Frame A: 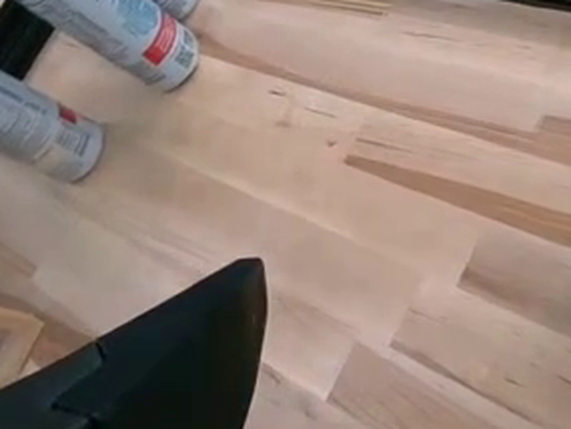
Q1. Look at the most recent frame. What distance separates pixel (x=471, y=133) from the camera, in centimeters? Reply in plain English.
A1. Estimated at 38.2 cm.

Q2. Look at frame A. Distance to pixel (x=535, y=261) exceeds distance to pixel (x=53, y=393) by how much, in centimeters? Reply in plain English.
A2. Pixel (x=535, y=261) sits 26.4 cm further back.

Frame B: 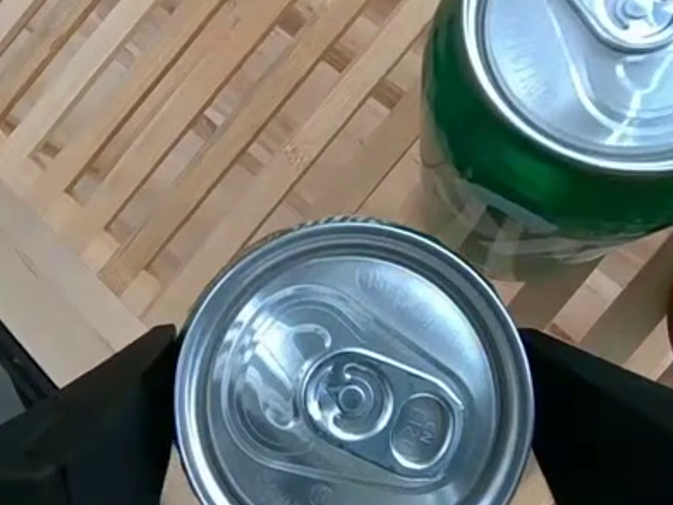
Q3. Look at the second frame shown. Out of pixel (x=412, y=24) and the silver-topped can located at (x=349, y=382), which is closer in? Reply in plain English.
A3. Going with the silver-topped can located at (x=349, y=382).

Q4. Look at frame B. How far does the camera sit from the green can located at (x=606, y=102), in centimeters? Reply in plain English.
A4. Approximately 8.8 cm.

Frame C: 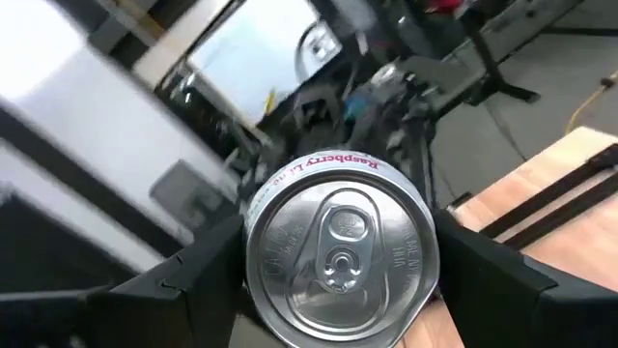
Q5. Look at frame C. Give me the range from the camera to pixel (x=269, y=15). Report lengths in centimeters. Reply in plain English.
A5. The camera is 287.5 cm from pixel (x=269, y=15).

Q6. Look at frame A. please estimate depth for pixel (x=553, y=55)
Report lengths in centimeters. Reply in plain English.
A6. Approximately 36.5 cm.

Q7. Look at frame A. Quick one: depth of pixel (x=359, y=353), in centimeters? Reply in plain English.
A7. It's about 38.0 cm away.

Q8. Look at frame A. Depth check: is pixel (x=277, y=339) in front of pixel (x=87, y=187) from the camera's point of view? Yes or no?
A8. yes

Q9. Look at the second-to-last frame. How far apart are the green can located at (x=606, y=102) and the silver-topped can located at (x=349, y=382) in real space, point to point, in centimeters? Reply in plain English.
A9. I'd say 5.9 cm.

